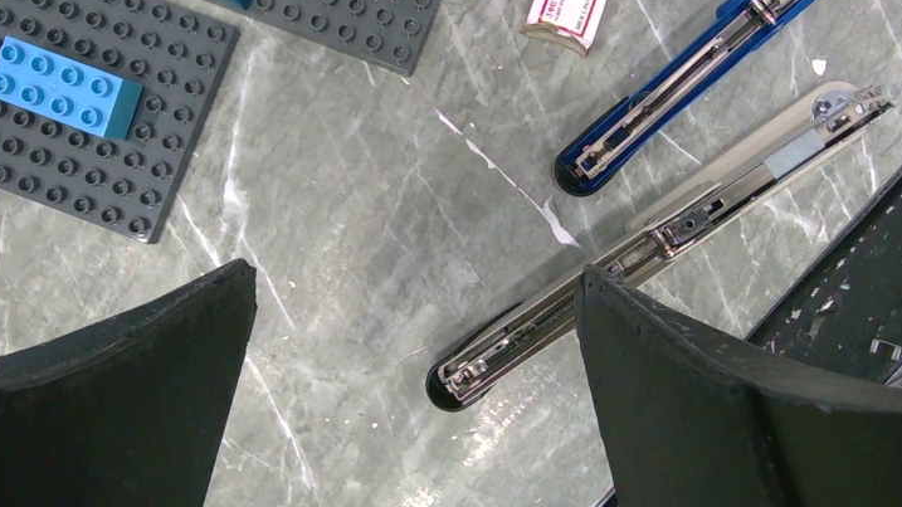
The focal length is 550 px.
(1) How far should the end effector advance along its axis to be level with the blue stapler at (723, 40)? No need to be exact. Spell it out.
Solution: One hundred sixty-eight millimetres
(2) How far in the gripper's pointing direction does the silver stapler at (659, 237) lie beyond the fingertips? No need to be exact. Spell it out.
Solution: Eighty-five millimetres
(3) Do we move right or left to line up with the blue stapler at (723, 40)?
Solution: Right
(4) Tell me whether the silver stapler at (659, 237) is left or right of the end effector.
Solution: Right
